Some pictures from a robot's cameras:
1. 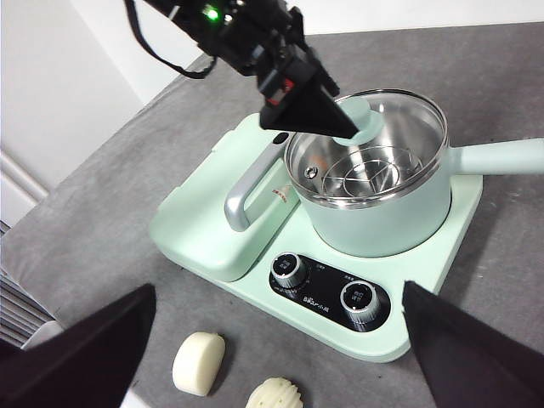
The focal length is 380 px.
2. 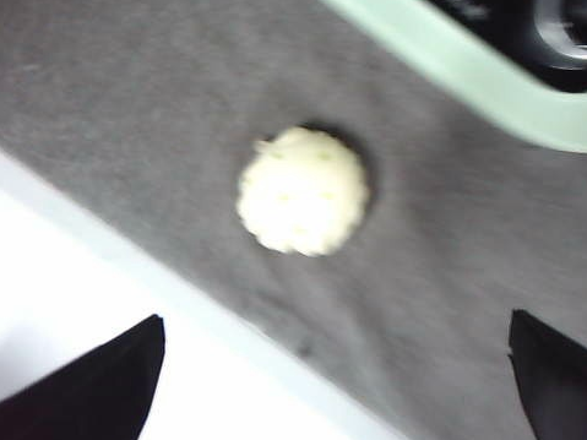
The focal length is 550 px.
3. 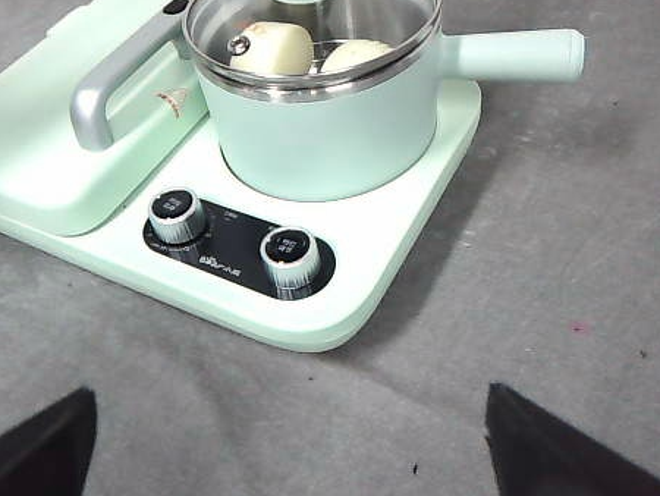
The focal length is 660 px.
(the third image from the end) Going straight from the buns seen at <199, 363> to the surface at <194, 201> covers 19.7 centimetres.
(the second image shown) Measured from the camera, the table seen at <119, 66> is 26.6 centimetres away.
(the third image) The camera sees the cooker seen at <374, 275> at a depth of 38.2 centimetres.
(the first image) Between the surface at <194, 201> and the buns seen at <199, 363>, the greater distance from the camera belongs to the surface at <194, 201>.
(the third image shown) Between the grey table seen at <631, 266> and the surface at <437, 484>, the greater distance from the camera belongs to the grey table seen at <631, 266>.
